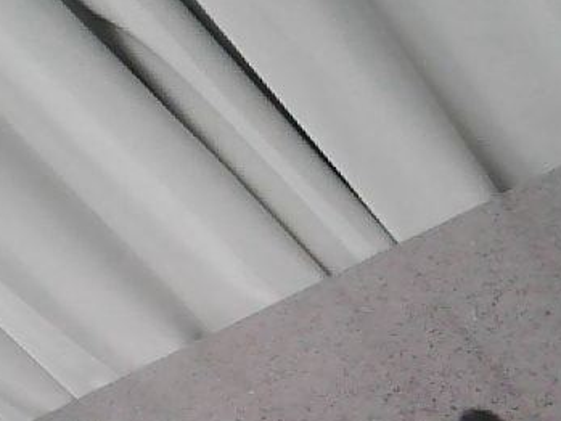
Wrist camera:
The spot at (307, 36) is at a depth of 0.59 m.
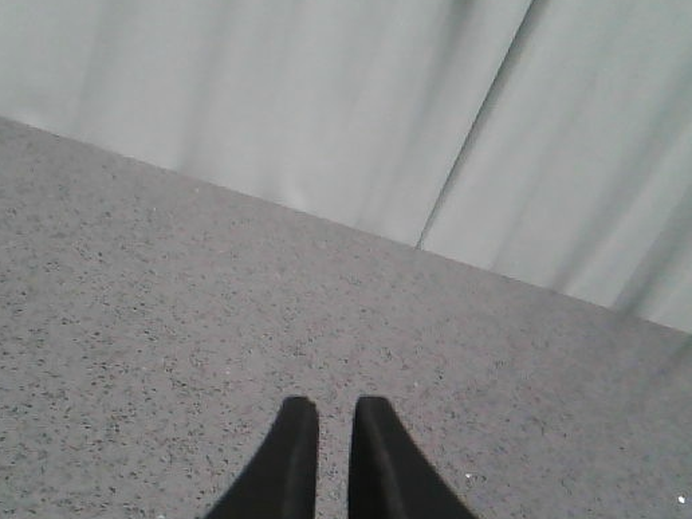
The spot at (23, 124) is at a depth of 0.57 m.
